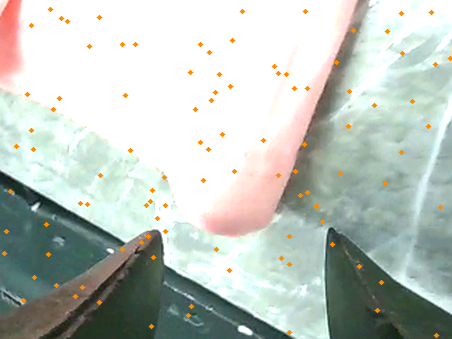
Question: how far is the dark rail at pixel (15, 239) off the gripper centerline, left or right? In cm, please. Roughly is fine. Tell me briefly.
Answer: Should be 11cm to the left.

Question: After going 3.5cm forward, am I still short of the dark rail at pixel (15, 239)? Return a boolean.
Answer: true

